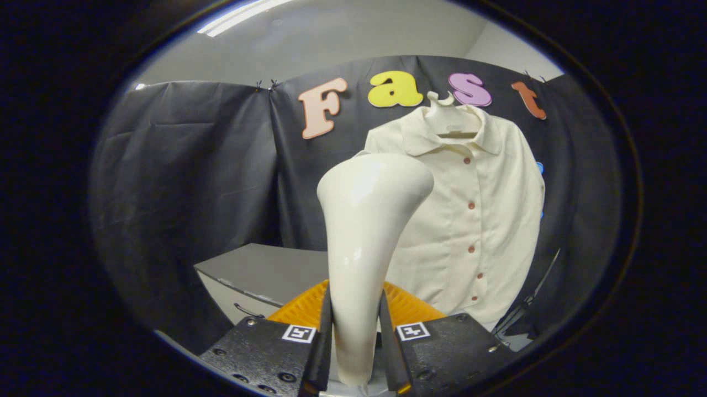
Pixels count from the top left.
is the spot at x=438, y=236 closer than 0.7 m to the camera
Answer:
yes
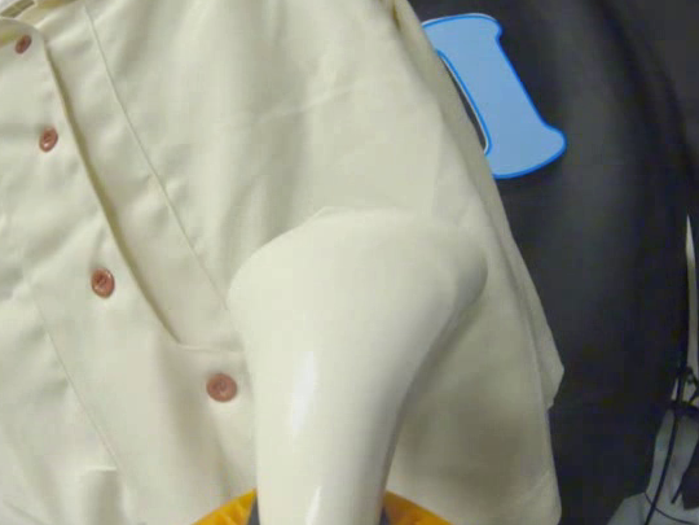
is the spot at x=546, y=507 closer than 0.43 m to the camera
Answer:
yes
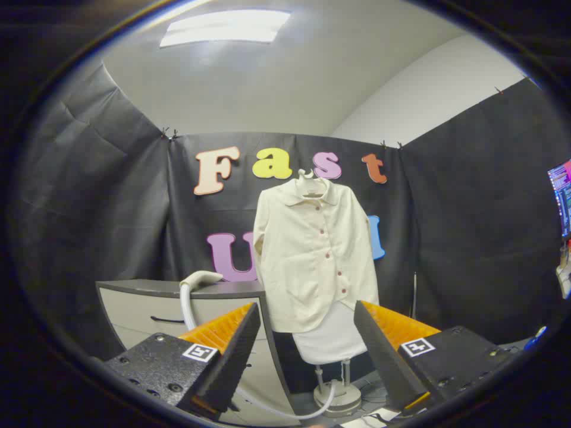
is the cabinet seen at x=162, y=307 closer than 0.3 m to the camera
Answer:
no
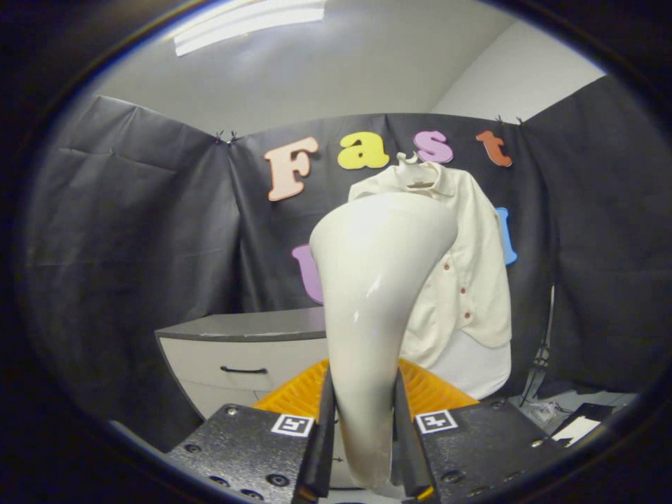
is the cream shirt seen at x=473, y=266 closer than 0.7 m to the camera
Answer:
yes
